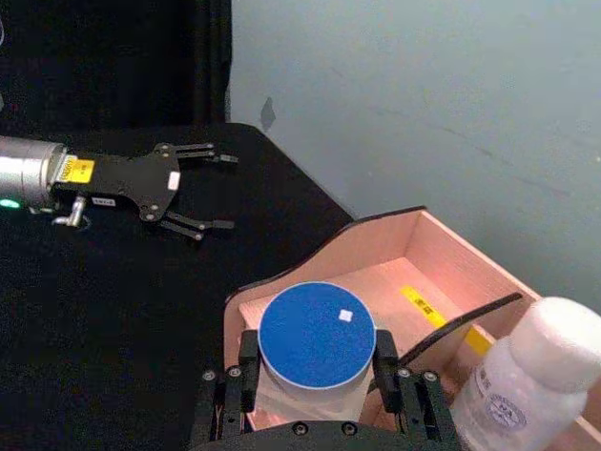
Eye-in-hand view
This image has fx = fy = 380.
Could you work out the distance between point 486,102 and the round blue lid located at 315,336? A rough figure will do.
Approximately 31 cm.
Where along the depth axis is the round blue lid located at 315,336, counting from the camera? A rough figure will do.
Somewhere near 15 cm.
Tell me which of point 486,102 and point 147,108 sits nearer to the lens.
The nearer one is point 486,102.
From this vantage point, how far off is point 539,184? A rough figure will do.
It's 33 cm away.
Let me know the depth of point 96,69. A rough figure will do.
About 77 cm.
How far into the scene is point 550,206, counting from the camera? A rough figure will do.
It's roughly 32 cm from the lens.
